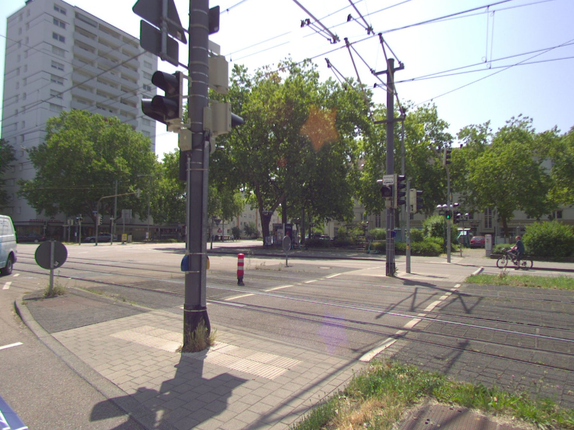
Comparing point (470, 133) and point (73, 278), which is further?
point (470, 133)

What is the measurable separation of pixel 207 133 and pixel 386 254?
85.3ft

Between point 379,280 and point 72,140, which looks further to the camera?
point 72,140

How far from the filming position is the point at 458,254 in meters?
30.9

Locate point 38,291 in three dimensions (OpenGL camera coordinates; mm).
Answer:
(-6126, -1834, -9054)

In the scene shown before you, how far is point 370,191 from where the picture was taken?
56994 millimetres

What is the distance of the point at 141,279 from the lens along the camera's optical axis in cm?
1198

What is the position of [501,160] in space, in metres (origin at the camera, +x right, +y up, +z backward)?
(27.77, 6.90, -48.05)

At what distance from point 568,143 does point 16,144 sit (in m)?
93.5

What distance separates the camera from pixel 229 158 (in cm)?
3538

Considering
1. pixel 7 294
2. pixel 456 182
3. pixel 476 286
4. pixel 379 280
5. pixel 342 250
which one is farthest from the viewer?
pixel 456 182

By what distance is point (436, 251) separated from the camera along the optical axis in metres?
27.2

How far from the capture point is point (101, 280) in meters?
11.5

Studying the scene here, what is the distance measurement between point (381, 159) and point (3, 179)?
247 feet

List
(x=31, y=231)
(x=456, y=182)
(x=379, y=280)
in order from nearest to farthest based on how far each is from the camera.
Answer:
(x=379, y=280) < (x=456, y=182) < (x=31, y=231)

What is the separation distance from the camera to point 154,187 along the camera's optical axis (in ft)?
212

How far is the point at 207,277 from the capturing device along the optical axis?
1249 centimetres

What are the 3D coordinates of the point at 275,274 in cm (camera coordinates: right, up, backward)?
(-43, -212, -1362)

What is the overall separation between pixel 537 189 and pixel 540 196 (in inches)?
188

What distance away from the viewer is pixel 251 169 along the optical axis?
34939mm

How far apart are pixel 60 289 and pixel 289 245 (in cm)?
915

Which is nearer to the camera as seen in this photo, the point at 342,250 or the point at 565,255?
the point at 565,255

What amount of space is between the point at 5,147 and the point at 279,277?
76.6 m
